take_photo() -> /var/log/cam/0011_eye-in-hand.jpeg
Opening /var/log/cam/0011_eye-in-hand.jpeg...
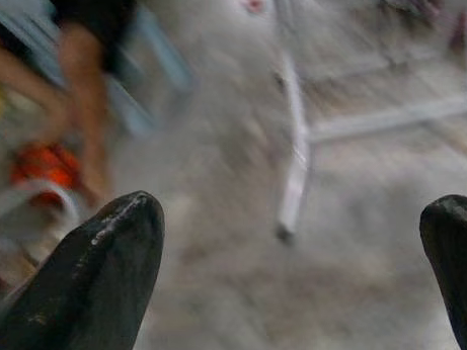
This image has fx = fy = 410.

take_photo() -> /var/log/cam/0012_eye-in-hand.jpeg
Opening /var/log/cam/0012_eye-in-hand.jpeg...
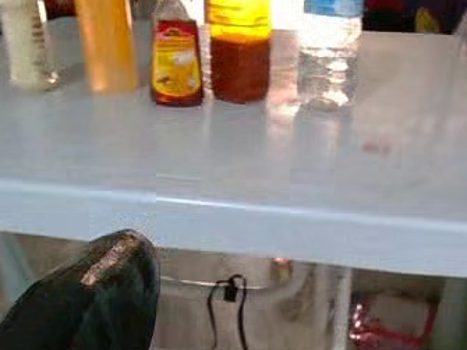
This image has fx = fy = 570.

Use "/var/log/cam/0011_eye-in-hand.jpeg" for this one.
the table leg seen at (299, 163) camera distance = 94.5 centimeters
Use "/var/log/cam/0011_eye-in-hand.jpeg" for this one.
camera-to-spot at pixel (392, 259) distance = 82.0 centimeters
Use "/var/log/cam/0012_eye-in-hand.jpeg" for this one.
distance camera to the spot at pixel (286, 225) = 37.7 centimeters
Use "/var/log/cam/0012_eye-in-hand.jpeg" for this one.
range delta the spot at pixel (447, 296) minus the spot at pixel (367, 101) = 52.4 centimeters
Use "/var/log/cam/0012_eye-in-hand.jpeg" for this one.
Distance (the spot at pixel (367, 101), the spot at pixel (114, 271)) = 56.7 centimeters
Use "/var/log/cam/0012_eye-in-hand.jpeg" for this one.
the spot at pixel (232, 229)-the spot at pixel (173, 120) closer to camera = The spot at pixel (232, 229)
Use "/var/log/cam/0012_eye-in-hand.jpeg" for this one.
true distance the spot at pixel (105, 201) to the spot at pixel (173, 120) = 16.6 centimeters
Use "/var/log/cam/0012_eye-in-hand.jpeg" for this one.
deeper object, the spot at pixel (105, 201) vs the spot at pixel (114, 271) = The spot at pixel (105, 201)
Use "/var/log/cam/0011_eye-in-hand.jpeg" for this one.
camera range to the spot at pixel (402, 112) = 92.1 centimeters
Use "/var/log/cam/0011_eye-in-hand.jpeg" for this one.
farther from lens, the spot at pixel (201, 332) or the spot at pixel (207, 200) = The spot at pixel (207, 200)
